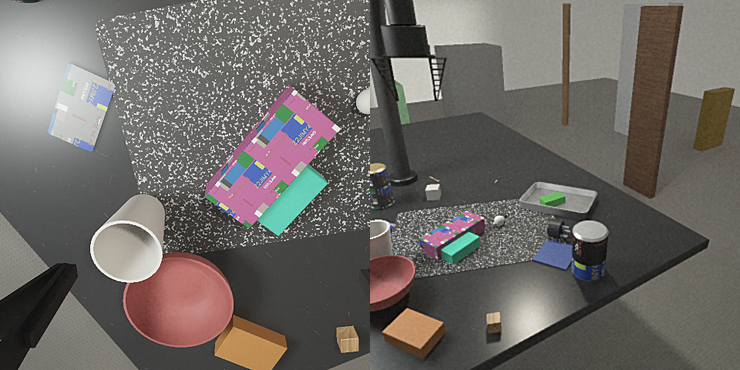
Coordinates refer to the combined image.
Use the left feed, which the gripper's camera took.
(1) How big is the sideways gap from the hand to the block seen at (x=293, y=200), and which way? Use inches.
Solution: 3 inches to the right
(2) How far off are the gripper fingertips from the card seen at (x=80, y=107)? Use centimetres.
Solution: About 37 centimetres
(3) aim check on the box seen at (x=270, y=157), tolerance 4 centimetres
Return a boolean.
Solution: False
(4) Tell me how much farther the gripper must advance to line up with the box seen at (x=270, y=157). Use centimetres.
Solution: About 29 centimetres
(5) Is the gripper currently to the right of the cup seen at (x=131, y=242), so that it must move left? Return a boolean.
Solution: True
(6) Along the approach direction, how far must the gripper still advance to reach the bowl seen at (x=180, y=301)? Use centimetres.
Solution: About 33 centimetres
